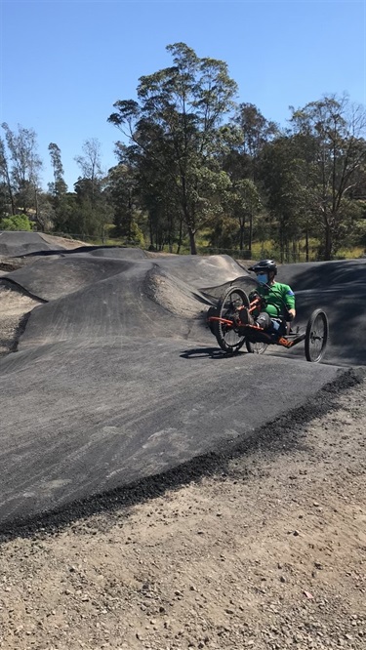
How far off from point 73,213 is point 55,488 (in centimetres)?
4978

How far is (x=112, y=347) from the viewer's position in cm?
821

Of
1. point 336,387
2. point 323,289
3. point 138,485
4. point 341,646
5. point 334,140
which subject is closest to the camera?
point 341,646

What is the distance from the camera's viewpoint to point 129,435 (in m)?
4.81

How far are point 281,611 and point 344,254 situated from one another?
4439 cm

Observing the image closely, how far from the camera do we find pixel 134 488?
4043 mm

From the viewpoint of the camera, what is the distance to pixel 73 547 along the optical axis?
336cm

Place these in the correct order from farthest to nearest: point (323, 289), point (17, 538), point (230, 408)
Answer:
1. point (323, 289)
2. point (230, 408)
3. point (17, 538)

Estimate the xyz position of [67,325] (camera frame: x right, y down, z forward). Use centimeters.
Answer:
(-251, 1, 1161)

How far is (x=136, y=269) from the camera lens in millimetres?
15523

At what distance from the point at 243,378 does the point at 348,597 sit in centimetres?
335

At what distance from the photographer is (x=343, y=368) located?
7.10m

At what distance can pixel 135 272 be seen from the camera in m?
14.8

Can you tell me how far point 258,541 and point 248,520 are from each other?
238 millimetres

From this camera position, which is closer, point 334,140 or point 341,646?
point 341,646

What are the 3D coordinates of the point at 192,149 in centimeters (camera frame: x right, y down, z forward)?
(53, -958, 2919)

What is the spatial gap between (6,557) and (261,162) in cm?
4607

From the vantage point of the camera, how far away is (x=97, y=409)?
18.2 feet

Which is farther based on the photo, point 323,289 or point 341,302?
point 323,289

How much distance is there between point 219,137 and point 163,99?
3617 millimetres

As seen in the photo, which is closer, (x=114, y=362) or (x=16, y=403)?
(x=16, y=403)

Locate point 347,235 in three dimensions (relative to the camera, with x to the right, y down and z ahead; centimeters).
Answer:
(1108, -600, 3584)

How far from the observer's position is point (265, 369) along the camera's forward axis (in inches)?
256
